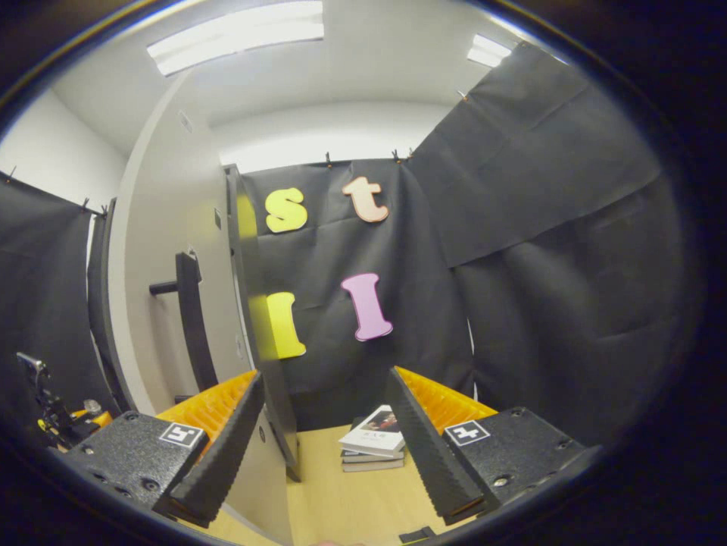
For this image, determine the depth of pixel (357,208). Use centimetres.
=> That's 103.2 cm.
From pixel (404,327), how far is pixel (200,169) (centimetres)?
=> approx 86.3 cm
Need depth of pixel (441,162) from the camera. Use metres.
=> 0.869 m or so.
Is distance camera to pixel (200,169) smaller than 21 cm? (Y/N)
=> N
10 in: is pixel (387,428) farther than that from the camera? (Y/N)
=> Y
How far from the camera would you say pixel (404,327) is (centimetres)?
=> It's about 91.2 cm away.
